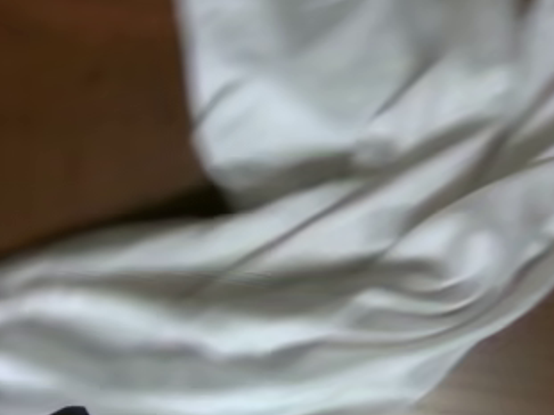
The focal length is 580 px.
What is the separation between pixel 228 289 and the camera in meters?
0.26

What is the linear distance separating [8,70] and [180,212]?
0.10 meters

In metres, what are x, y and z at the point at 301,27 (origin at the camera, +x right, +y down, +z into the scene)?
(0.011, -0.069, 0.231)

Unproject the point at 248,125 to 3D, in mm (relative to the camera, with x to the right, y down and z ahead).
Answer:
(-10, -33, 245)

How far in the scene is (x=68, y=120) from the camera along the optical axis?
27.7cm

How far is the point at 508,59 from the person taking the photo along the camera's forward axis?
0.22 metres

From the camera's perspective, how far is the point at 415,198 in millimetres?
231

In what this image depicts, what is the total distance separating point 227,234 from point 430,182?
3.53 inches

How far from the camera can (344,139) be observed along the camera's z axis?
234 mm

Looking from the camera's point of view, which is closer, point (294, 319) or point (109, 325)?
point (294, 319)

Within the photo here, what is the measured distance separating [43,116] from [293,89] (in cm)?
11.9

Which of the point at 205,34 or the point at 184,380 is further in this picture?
the point at 184,380

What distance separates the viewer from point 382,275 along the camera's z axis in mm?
241

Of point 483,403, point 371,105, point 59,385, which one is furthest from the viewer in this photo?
point 59,385

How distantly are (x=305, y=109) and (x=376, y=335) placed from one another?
0.10 meters

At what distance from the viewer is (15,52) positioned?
276 mm

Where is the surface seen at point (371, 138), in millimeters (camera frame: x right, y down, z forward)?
(38, -28, 230)

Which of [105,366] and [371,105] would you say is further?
[105,366]

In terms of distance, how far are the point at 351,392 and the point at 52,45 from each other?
19.8 centimetres

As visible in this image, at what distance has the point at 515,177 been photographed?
0.731 ft

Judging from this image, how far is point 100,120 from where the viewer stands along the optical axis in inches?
10.75

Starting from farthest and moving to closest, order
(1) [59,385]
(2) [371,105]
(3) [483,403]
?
(1) [59,385] → (3) [483,403] → (2) [371,105]
